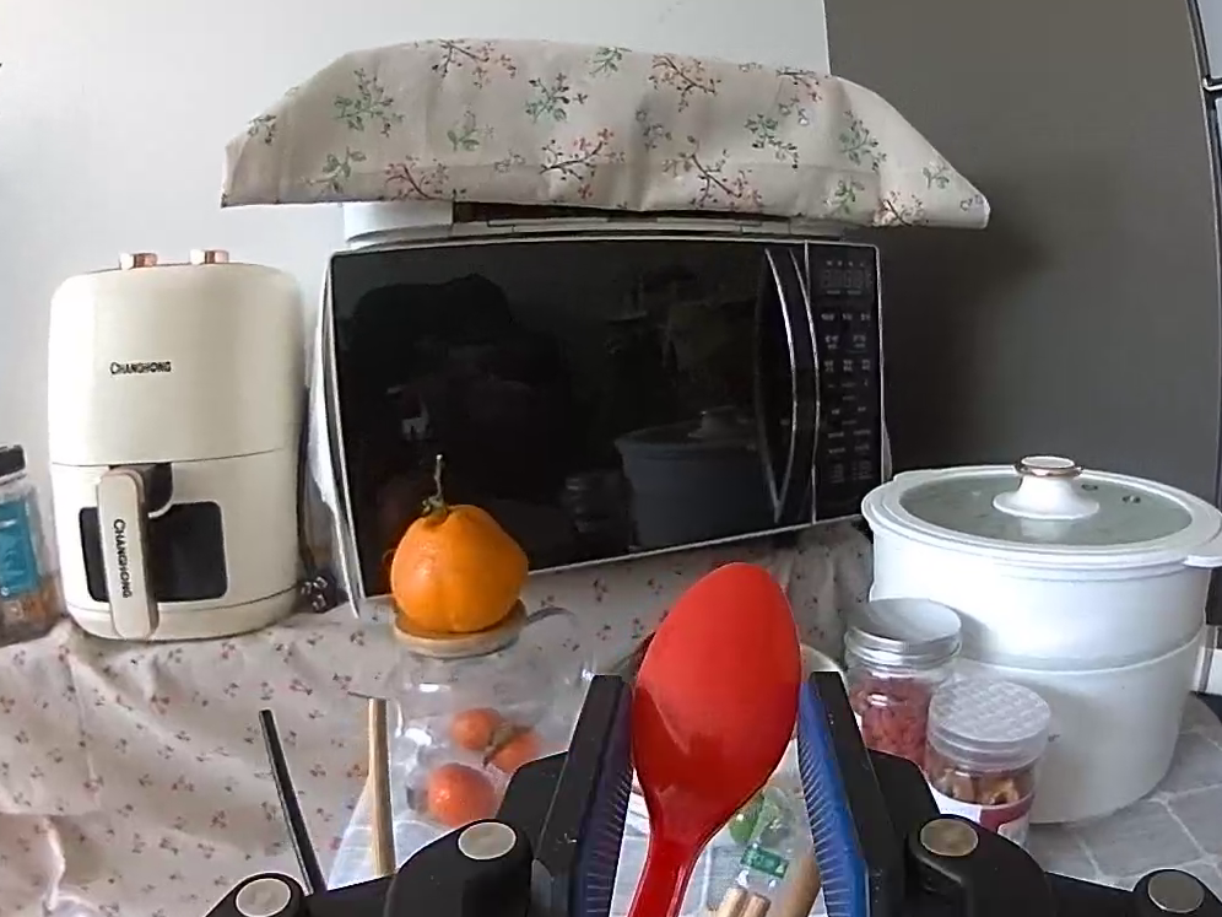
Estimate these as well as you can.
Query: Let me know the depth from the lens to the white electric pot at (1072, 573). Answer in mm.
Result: I'd say 340 mm.
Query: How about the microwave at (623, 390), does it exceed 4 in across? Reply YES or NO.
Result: YES
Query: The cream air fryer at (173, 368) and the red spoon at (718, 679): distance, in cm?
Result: Best guess: 52.3 cm.
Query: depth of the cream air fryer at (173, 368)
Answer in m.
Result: Its depth is about 0.437 m.
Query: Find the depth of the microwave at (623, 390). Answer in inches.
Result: About 21.7 in.
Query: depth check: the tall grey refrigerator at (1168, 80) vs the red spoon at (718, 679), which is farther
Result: Farther: the tall grey refrigerator
